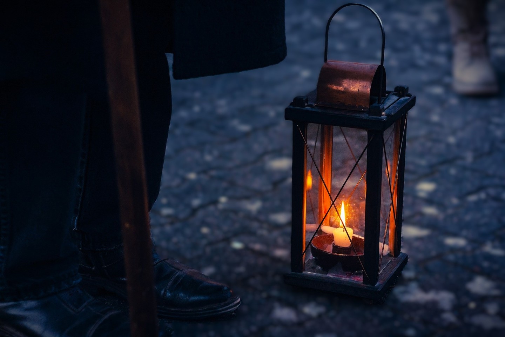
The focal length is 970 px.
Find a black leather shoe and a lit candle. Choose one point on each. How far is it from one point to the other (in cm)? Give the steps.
Black leather shoe: at (168, 285), depth ≈ 169.5 cm
Lit candle: at (341, 231), depth ≈ 161.1 cm
Difference in the image plane ≈ 31.0 cm
Depth difference = 169.5 - 161.1 = 8.4 cm
Total distance = √(difference in the image plane² + depth difference²) = √(31.0² + 8.4²) = 32.1 cm
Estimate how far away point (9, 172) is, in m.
1.541
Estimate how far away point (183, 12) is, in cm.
145.4
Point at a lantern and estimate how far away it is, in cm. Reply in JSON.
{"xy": [349, 179], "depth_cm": 159.5}
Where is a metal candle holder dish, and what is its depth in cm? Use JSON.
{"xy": [335, 257], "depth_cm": 158.9}
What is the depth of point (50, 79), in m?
1.506
